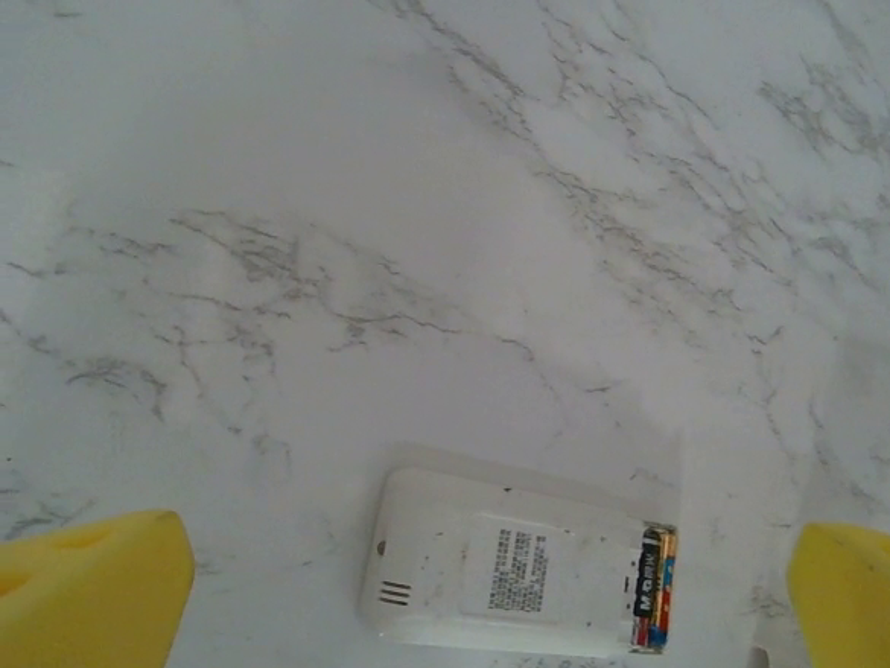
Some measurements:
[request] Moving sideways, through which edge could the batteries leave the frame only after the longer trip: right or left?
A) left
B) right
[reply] A
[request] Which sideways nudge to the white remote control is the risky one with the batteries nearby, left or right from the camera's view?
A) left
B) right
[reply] B
